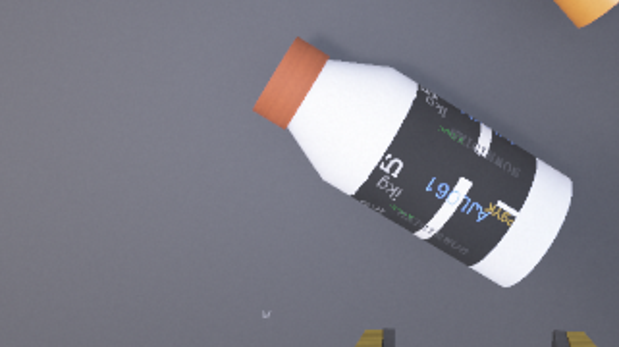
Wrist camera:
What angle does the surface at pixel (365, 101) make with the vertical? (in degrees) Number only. 58
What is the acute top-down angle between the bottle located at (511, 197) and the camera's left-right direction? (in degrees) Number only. 31
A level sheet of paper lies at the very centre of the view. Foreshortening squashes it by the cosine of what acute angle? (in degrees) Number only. 7
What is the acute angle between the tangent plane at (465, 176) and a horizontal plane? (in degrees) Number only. 11
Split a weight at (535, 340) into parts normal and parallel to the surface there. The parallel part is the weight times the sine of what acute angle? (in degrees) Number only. 0
